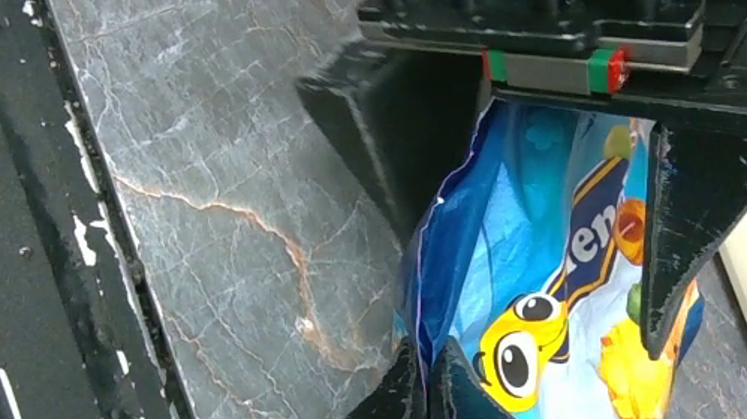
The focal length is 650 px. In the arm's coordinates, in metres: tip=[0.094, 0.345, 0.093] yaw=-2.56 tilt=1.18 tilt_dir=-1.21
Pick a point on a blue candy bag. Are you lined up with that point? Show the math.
Blue candy bag: at (521, 274)
Spot straight below the gripper: (318, 375)
Offset right in the image ≈ 0.019 m
Offset up in the image ≈ 0.018 m
Image right, in the arm's axes = (cos(yaw), sin(yaw)) = (cos(-2.56), sin(-2.56)) = (-0.836, -0.549)
Image up, in the arm's axes = (-sin(yaw), cos(yaw)) = (0.549, -0.836)
Move = offset right × image right + offset up × image up = 0.019 × (-0.836, -0.549) + 0.018 × (0.549, -0.836) = (-0.006, -0.025) m
Target = tip + move = (0.094, 0.345) + (-0.006, -0.025) = (0.088, 0.320) m
Distance to move = √((-0.006)² + (-0.025)²) = 0.026 m
Lined up (within 0.02 m)? 0.026 ≥ 0.02, so no
